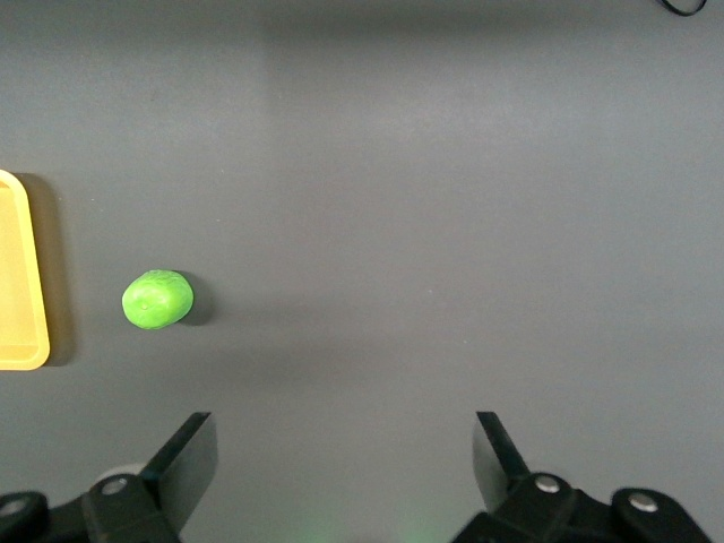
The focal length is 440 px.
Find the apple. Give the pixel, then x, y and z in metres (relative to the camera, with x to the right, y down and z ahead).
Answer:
[156, 299], at (-0.251, 0.031, 0.525)

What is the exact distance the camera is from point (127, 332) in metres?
0.600

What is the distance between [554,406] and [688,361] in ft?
0.626

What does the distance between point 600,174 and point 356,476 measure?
20.97 inches

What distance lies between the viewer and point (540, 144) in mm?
539

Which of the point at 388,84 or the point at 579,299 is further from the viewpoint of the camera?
the point at 579,299

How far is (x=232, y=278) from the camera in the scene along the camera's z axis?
58.1 centimetres

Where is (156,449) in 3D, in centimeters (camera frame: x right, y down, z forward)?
(-30.6, 25.9, 63.8)

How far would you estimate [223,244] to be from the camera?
0.571m

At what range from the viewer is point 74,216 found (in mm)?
566

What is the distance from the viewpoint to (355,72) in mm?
524

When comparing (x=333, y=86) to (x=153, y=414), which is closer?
(x=333, y=86)

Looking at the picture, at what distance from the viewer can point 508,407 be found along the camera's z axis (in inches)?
24.25

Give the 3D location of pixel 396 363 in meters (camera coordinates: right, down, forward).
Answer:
(0.043, 0.125, 0.604)

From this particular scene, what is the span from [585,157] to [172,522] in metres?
0.575

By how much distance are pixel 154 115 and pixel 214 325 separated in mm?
277

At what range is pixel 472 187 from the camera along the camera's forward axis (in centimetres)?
55.1
